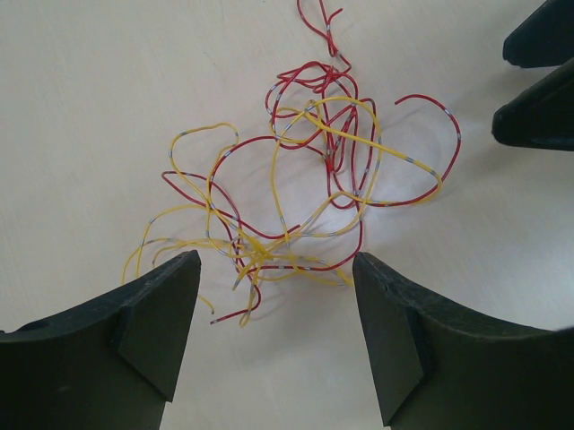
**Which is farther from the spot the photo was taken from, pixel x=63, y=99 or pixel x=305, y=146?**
pixel x=63, y=99

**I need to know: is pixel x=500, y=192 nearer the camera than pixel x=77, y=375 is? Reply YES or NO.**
NO

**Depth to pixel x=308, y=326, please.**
20.9 cm

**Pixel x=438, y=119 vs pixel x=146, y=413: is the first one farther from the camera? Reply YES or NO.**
YES

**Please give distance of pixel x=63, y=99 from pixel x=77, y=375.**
26.4 cm

